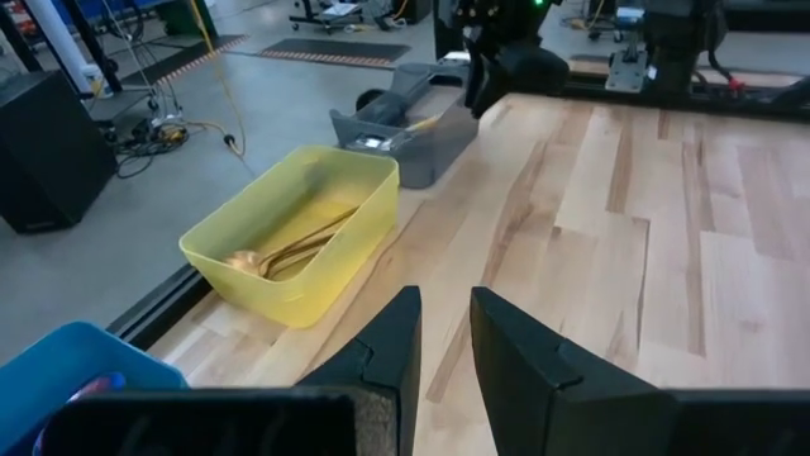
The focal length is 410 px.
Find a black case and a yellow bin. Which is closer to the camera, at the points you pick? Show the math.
Black case: at (44, 152), depth ~ 182.9 cm
Yellow bin: at (318, 291), depth ~ 33.2 cm
Compare the depths: 33.2 < 182.9
Answer: yellow bin
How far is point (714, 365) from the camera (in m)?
0.29
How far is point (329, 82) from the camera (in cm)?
317.7
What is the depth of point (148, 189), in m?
2.18
